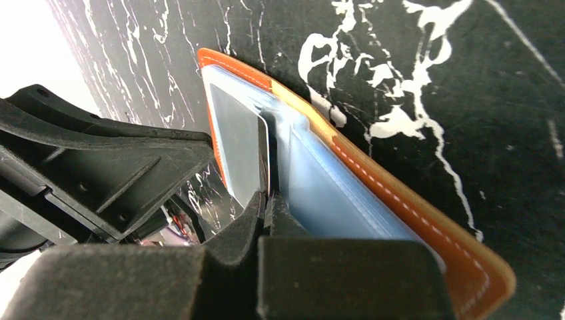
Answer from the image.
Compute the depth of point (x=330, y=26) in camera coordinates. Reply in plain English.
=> About 95 mm from the camera.
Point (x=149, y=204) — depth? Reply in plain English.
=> Depth: 192 mm.
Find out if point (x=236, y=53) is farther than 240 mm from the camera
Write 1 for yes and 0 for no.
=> 0
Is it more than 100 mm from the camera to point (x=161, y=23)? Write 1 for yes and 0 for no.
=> 1
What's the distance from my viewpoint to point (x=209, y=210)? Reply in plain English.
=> About 308 mm.
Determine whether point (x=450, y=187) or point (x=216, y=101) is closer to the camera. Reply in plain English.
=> Point (x=450, y=187) is closer to the camera.
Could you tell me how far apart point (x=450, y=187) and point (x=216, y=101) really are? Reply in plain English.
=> Best guess: 114 mm.
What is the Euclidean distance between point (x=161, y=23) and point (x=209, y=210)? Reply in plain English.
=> approx 187 mm
